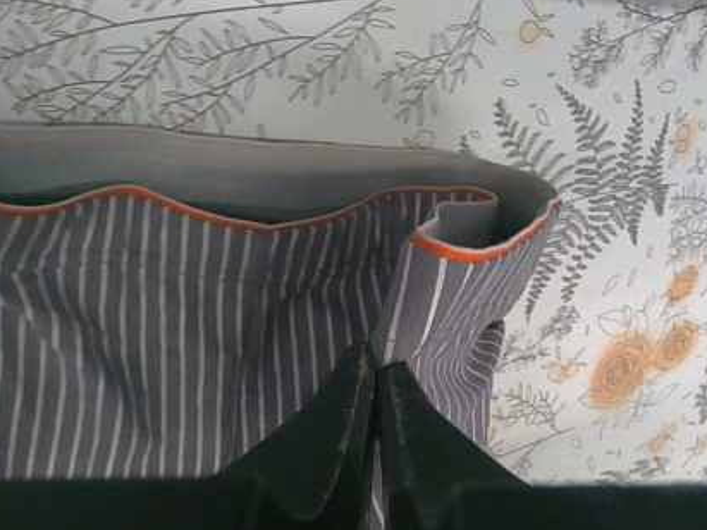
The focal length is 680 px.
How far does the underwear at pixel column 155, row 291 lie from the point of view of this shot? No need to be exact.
Somewhere near 21 centimeters.
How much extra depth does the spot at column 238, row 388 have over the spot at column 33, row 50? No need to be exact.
Close to 5 centimeters.
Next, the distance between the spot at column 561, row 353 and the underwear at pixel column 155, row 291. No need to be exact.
They're about 20 centimeters apart.
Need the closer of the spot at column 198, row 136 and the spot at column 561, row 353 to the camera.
I'd say the spot at column 198, row 136.
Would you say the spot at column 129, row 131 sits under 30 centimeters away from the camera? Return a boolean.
True
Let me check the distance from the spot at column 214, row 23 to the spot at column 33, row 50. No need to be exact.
It's about 5 centimeters.
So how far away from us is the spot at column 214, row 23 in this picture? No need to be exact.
Maybe 19 centimeters.
